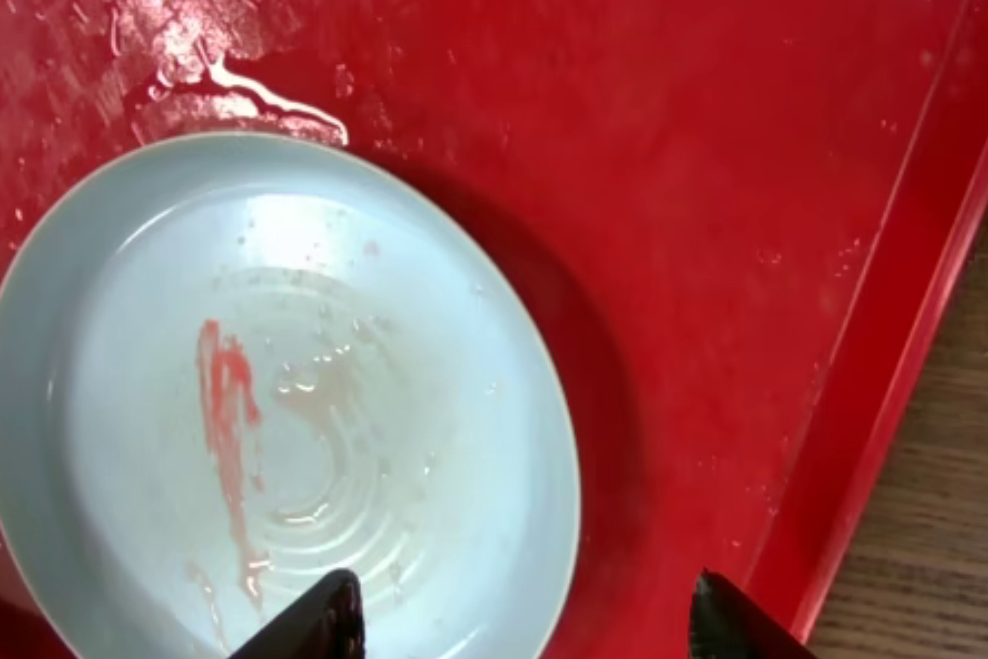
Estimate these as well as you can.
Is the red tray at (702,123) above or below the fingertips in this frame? above
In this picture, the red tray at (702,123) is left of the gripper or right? right
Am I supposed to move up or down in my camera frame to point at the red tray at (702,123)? up
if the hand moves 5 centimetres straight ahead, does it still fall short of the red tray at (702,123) yep
